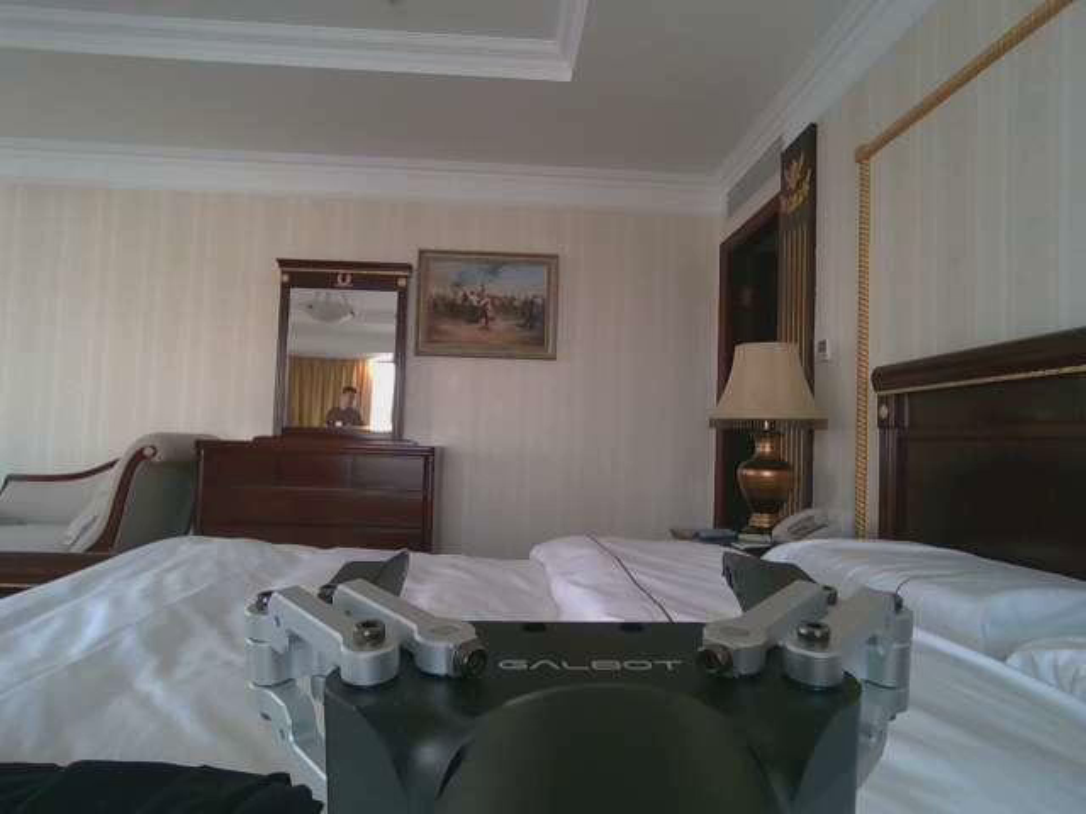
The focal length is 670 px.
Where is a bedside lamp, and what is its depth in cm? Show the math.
Position in the image: (767, 394)
Opposite edges: (745, 344), (789, 491)
Apparent span = sqrt((789 - 745)**2 + (491 - 344)**2) = 153 px
Actual span ~ 56.9 cm
Distance = focal length * actual span / apparent span = 670 * 56.9 / 153 = 249.2 cm
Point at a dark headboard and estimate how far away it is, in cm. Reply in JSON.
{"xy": [981, 428], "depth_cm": 164.2}
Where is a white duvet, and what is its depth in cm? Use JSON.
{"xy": [123, 669], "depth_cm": 82.6}
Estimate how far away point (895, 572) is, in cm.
139.4
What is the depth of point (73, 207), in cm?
365.3
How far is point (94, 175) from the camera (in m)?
3.664
